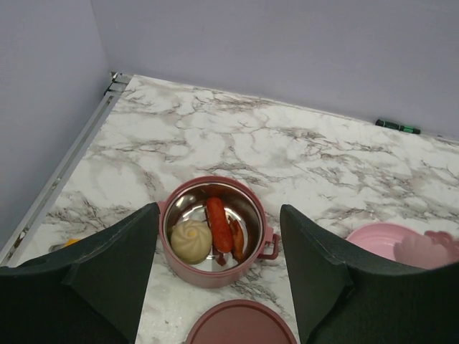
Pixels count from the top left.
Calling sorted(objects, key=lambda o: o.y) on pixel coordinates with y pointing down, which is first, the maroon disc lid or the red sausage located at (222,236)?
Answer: the red sausage
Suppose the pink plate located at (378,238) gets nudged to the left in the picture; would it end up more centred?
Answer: yes
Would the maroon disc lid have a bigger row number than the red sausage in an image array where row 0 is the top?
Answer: yes
